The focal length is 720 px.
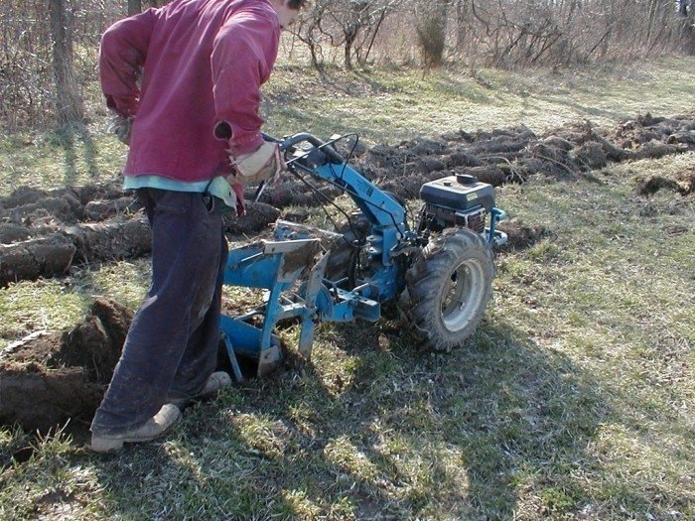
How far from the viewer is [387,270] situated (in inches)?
172

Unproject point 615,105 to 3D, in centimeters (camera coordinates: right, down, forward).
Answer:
(546, -316, 1465)

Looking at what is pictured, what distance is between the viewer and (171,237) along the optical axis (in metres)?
2.90

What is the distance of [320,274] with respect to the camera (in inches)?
144

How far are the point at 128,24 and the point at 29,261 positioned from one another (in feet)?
8.00

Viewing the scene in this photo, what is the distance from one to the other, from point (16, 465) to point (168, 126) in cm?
147

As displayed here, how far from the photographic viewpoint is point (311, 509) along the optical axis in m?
2.87

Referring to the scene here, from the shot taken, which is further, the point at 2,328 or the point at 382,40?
the point at 382,40

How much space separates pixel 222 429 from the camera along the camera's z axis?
3.24 m

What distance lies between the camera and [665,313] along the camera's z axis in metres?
5.01

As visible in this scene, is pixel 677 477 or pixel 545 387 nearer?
pixel 677 477

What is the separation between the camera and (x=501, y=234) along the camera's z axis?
16.3ft

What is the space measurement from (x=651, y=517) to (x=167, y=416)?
2131 millimetres

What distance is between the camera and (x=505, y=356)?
4.26 meters

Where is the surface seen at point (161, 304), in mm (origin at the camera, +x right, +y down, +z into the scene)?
(-744, 175, 2869)

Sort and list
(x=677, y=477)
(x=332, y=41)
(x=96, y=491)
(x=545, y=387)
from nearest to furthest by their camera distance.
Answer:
1. (x=96, y=491)
2. (x=677, y=477)
3. (x=545, y=387)
4. (x=332, y=41)

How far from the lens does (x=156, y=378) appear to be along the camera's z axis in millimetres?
2914

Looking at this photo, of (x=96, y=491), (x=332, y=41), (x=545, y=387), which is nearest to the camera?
(x=96, y=491)

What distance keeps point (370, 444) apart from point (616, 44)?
2208 centimetres

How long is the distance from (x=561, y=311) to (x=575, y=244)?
4.59 feet

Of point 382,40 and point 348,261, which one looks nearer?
point 348,261

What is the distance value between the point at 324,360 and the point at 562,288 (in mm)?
2216

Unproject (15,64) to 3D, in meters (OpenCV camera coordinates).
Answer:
(-4.21, -2.49, 9.11)
